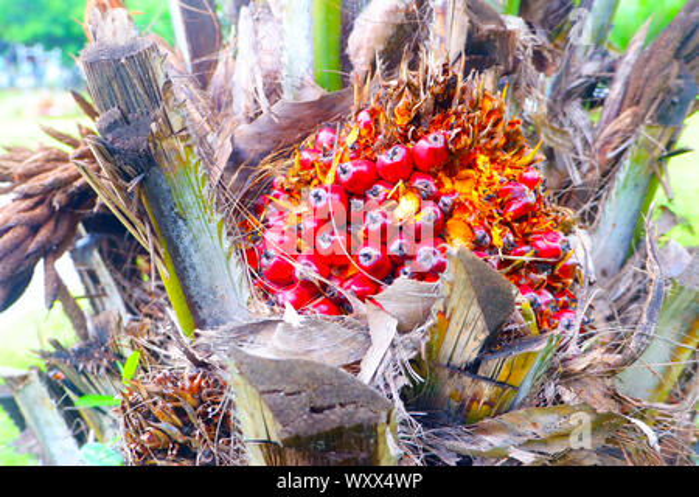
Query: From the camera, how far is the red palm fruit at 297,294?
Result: 22in
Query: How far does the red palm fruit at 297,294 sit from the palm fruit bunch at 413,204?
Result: 5in
